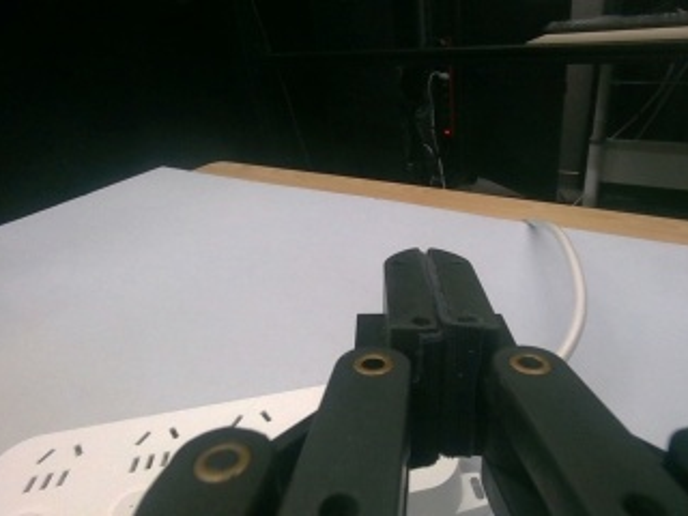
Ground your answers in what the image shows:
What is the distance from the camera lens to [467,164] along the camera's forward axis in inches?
86.18

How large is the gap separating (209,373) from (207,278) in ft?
0.413

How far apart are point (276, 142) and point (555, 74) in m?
1.124

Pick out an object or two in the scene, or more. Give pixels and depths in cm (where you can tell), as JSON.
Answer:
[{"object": "strip", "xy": [121, 461], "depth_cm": 21.0}, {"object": "cable", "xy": [581, 287]}]

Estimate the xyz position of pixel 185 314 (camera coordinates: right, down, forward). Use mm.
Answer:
(-120, 44, 365)

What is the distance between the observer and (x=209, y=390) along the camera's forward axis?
0.949 feet

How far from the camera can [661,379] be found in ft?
0.829

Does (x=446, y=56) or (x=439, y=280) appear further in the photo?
(x=446, y=56)

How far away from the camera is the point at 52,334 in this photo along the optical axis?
0.360 meters

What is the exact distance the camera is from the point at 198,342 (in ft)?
1.090

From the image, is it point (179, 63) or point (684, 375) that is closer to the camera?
point (684, 375)

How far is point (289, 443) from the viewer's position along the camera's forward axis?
0.067m

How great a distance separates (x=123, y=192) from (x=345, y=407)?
26.38 inches

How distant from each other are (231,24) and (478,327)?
1.391m

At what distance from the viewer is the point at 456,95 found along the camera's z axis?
207.0cm

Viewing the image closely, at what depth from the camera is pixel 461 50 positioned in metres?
1.057

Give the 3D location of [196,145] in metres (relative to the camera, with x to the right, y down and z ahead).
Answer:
(-0.364, -0.282, 1.186)

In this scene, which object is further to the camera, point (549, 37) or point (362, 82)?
point (362, 82)
